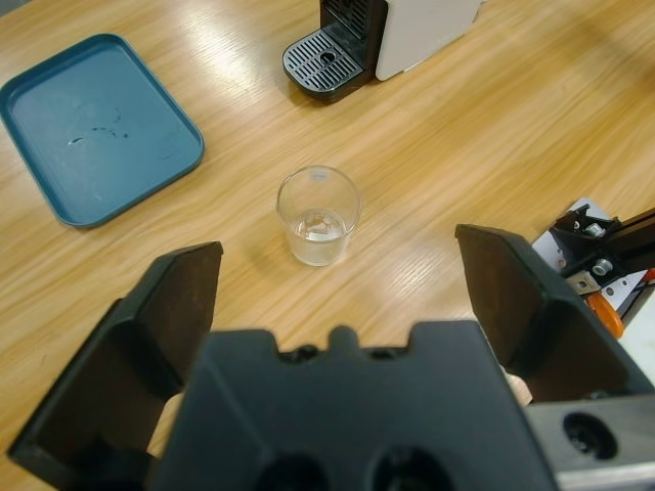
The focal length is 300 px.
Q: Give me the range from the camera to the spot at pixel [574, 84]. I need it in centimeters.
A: Approx. 42.2 cm
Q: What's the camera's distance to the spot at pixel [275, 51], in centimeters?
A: Approx. 39.9 cm
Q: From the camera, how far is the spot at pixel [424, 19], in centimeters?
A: Approx. 34.5 cm
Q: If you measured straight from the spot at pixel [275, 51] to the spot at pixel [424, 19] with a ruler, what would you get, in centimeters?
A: Approx. 18.8 cm
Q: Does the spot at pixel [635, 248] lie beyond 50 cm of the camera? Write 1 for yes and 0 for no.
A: 0
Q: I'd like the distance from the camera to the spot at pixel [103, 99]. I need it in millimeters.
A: Approx. 360 mm
